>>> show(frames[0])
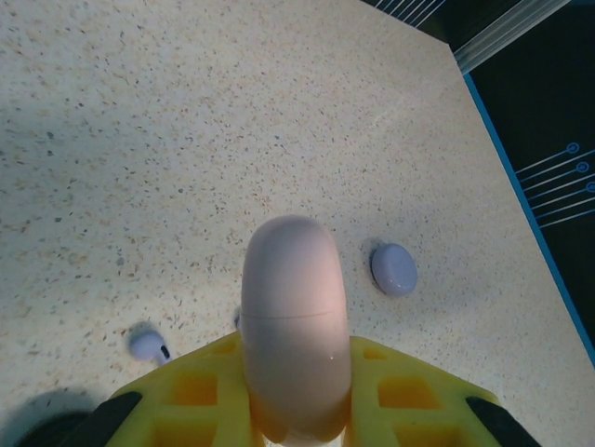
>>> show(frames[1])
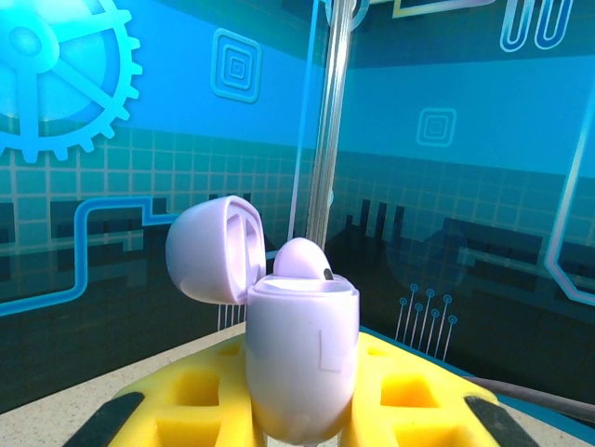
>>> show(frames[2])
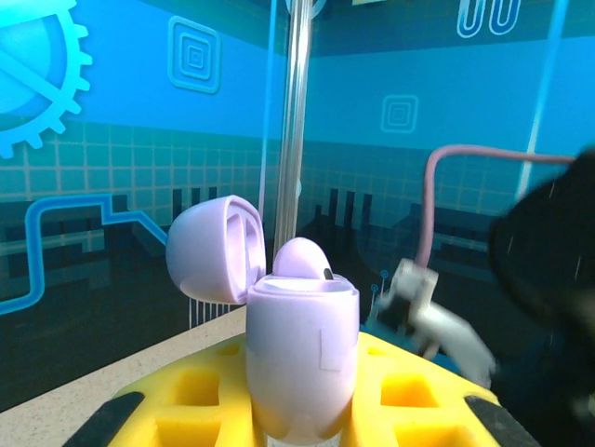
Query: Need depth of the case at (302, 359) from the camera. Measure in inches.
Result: about 2.3 in
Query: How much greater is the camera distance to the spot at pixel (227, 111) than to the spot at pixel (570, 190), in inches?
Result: about 23.5 in
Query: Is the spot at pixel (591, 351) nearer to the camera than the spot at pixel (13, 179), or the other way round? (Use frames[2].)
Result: the spot at pixel (591, 351)
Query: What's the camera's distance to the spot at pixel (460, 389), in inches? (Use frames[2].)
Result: about 2.5 in
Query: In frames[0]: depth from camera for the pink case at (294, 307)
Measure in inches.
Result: about 2.5 in
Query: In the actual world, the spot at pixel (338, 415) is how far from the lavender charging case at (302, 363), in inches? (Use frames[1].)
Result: about 0.5 in
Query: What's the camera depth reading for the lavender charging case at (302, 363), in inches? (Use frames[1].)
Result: about 2.6 in
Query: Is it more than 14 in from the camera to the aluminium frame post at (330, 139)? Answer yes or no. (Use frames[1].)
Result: yes
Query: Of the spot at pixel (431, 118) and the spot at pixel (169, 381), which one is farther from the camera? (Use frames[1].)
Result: the spot at pixel (431, 118)
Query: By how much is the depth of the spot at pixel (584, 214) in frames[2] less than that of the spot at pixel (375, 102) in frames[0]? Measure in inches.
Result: 12.6 in
